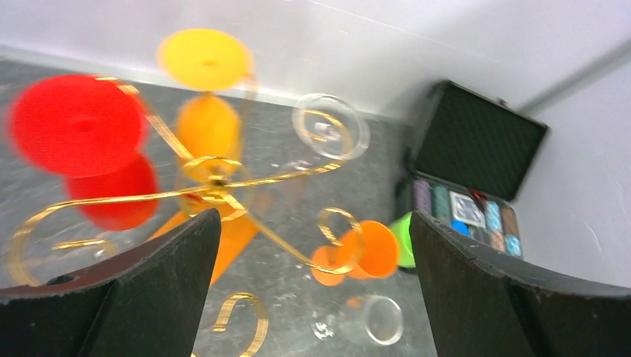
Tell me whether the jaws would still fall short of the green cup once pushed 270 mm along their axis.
No.
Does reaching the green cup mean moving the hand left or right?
Easy: right.
